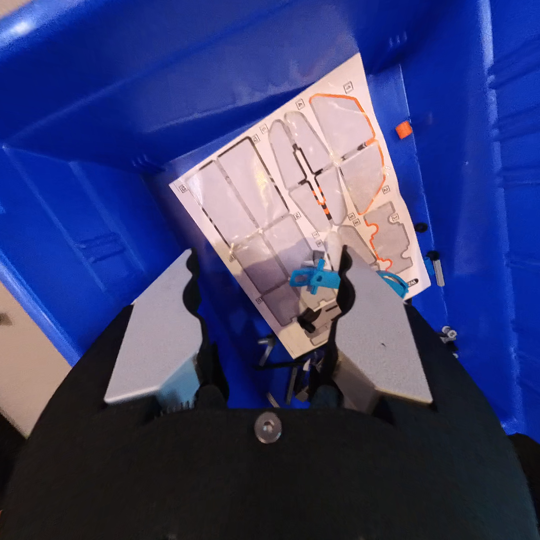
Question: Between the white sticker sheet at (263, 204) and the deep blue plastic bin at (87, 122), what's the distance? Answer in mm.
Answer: about 95mm

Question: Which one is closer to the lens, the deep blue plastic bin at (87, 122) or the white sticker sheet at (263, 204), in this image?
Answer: the deep blue plastic bin

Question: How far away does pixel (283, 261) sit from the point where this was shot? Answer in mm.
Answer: about 170mm

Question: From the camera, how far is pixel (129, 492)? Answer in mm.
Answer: about 41mm

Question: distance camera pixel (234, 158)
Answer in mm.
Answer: about 144mm

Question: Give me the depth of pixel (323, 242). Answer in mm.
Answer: about 168mm

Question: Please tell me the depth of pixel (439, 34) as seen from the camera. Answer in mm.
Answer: about 115mm

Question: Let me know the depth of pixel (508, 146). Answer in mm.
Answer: about 107mm

